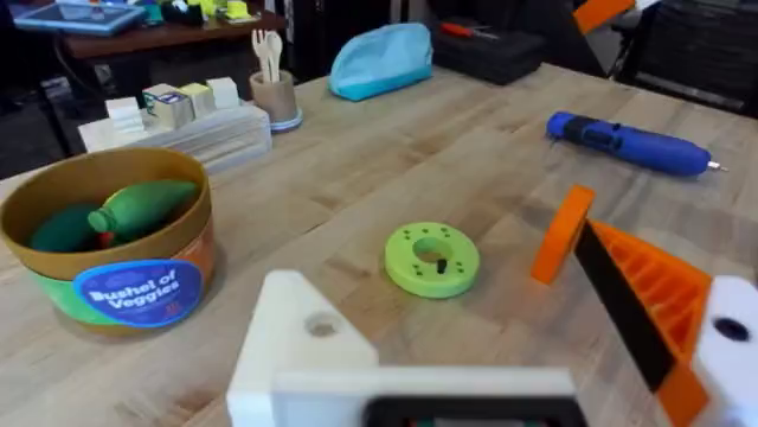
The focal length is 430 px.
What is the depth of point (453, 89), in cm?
78.2
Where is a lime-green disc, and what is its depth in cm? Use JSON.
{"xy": [430, 250], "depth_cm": 42.4}
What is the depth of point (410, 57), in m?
0.761
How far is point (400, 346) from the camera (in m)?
0.340
